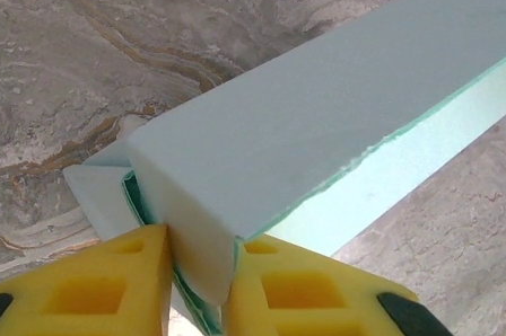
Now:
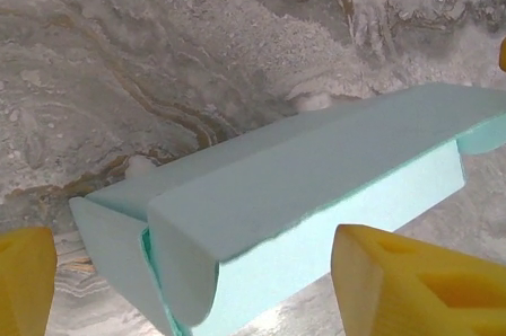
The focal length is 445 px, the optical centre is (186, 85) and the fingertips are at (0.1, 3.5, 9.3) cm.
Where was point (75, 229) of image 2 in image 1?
[64, 210]
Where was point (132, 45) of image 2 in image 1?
out of view
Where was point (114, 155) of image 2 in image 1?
[100, 117]
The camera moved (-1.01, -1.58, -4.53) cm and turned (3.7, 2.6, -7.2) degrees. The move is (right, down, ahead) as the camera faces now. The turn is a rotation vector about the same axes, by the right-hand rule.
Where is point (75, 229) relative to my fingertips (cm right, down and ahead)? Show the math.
Same point in image 1: (64, 210)
Lens distortion: small
Corrected for the turn = (64, 210) rotated by (-3.7, -2.6, 7.2) degrees = (22, 225)
Disparity in x = 22 - 75 = -53 px
Pixels from centre = 22 - 186 = -164 px
Depth = (focal length * move right - pixels from centre * move ahead) / disparity = (445 * (-1.01) - (-164) * (-4.53)) / (-53) = (-449.45 - 742.92) / (-53) = -1192.37 / (-53) = 22.5 cm
Right of the camera = (x - centre x) * depth / focal length = (75 - 186) * 22.5 / 445 = -5.6 cm
Down from the camera = (y - centre y) * depth / focal length = (229 - 85) * 22.5 / 445 = 7.3 cm
Offset = (right, down, depth) - fingertips = (-5.6, 7.3, 22.5) - (0.1, 3.5, 9.3) = (-5.7, 3.8, 13.2) cm
Would the fingertips close on that exact spot? no
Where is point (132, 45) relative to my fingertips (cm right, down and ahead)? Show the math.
Same point in image 1: out of view, so can't triangulate
Depth ≈ 25.0 cm
Right of the camera = (x - centre x) * depth / focal length = (132 - 186) * 25.0 / 445 = -3.0 cm
Down from the camera = (y - centre y) * depth / focal length = (45 - 85) * 25.0 / 445 = -2.2 cm
Offset = (right, down, depth) - fingertips = (-3.0, -2.2, 25.0) - (0.1, 3.5, 9.3) = (-3.1, -5.7, 15.7) cm
Would the fingertips close on that exact spot? no
